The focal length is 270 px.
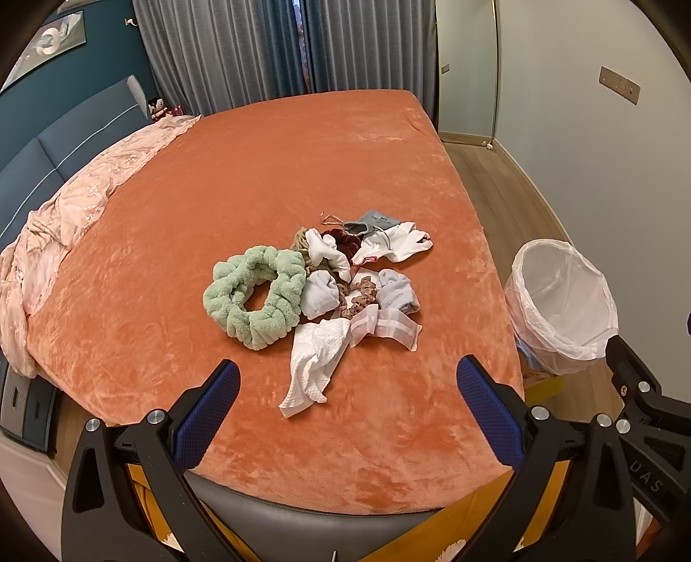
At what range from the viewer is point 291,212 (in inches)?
22.08

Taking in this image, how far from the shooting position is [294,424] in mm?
293

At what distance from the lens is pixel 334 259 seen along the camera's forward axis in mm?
398

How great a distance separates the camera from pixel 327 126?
34.66 inches

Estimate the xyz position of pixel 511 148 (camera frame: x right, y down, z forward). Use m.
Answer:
(1.204, -0.969, 1.489)

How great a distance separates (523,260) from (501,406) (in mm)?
411

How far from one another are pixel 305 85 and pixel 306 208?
1714 mm

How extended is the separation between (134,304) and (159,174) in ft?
2.508

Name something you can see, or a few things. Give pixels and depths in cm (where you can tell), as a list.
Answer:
- crumpled white tissue (312, 365): 30.0 cm
- orange bed cover (172, 241): 55.5 cm
- green fluffy headband (255, 296): 42.4 cm
- white liner (561, 302): 44.9 cm
- blue headboard (52, 143)
- clear plastic bag (388, 326)

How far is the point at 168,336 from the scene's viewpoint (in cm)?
38.5

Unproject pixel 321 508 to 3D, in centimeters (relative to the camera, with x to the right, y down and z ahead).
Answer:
(-3.0, 27.1, 23.1)

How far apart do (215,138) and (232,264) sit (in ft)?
3.250

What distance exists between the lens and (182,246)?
1.763 feet

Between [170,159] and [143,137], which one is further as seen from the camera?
[143,137]

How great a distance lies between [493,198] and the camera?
1.328 metres

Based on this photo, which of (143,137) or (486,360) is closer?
(486,360)

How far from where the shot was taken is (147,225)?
0.626m

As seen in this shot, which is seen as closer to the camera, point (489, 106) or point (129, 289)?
point (129, 289)
